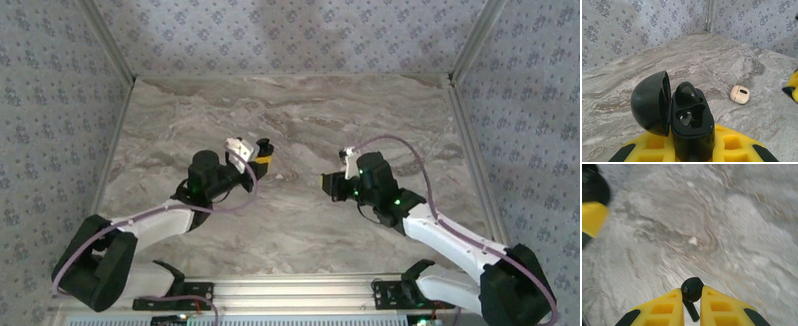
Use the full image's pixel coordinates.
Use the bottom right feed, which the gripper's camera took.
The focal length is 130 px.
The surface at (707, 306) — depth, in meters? About 0.066 m
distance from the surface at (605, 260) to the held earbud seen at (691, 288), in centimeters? About 45.1 cm
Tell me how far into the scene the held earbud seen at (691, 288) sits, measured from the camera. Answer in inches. About 3.3 in
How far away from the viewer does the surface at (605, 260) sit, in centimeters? About 43.5 cm
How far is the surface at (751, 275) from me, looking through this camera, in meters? About 0.201 m
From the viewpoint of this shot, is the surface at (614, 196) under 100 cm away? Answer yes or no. Yes
